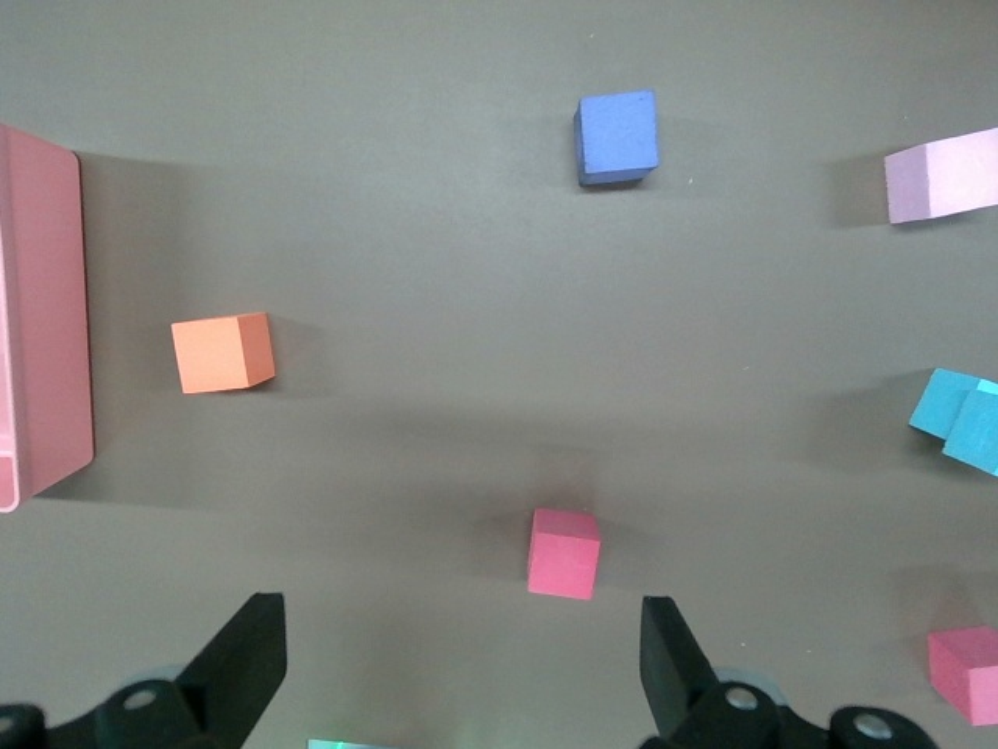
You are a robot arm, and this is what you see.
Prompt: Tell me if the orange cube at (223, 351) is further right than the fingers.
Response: No

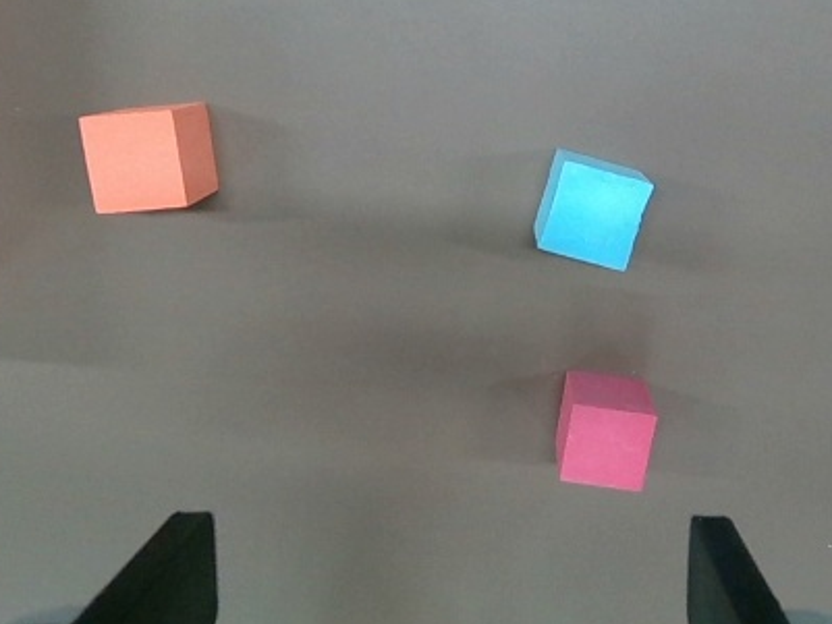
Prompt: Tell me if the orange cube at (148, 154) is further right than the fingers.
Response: No

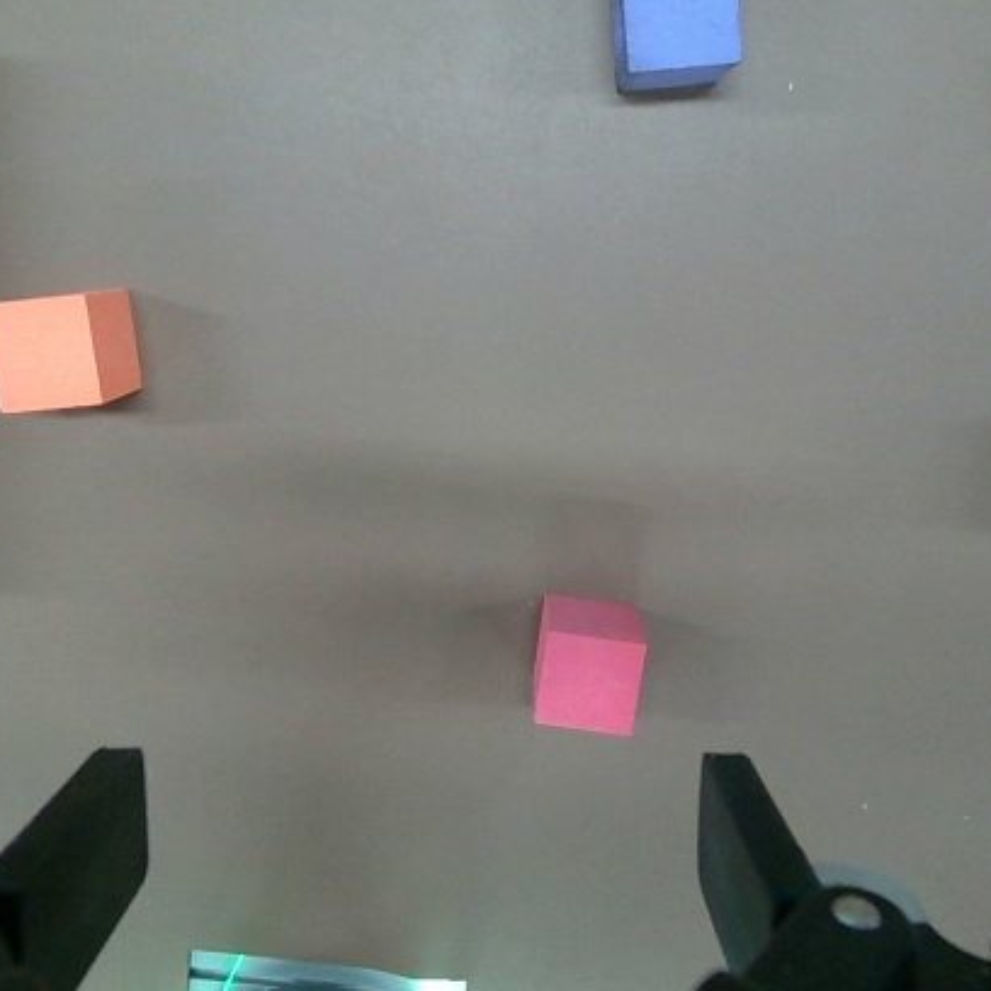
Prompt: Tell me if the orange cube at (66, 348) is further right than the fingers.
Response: No

